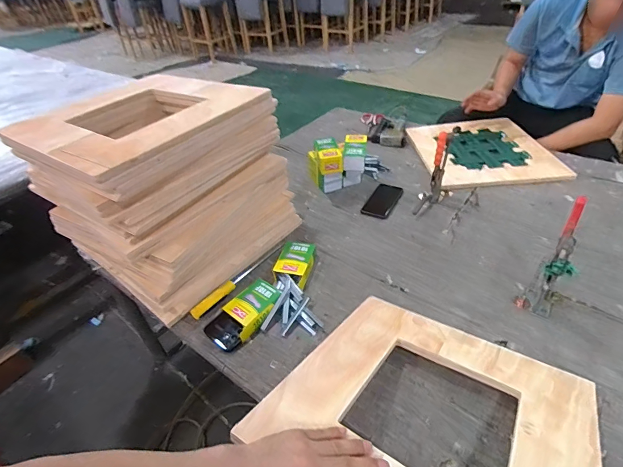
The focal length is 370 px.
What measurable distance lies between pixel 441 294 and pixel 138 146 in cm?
66.5

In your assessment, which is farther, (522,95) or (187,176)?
(522,95)

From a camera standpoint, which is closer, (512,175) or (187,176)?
(187,176)

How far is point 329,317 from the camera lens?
30.50 inches

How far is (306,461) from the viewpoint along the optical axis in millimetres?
393

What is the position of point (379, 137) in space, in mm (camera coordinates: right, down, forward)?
(249, -351, 1356)

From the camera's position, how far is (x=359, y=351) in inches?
24.58

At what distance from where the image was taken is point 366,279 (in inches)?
33.50

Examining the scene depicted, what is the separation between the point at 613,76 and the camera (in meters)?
1.197

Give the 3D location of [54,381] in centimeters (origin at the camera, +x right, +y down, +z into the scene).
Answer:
(-92.0, 53.0, 132.5)

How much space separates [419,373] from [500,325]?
203 mm

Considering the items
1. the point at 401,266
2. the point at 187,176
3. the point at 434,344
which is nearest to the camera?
the point at 434,344

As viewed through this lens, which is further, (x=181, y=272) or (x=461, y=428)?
(x=181, y=272)

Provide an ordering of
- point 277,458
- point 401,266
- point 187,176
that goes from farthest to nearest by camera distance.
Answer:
point 401,266 > point 187,176 > point 277,458

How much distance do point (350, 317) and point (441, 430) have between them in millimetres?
233

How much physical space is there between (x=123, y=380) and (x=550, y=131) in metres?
1.756

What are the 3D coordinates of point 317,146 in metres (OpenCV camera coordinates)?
(0.018, -0.257, 1.090)

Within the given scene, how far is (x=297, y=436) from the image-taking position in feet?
1.385

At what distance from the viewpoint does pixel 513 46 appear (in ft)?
4.653

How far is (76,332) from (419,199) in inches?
56.81

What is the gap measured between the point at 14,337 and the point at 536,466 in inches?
69.91

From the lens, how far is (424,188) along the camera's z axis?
1.126 metres

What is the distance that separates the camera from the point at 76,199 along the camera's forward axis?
89.1 centimetres
